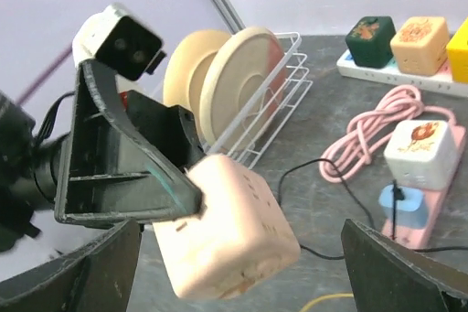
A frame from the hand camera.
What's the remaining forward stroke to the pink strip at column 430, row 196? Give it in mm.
The pink strip at column 430, row 196: 164mm.
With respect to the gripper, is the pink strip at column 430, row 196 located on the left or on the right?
Looks like right.
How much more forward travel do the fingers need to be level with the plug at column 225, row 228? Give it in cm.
Estimated 1.0cm.
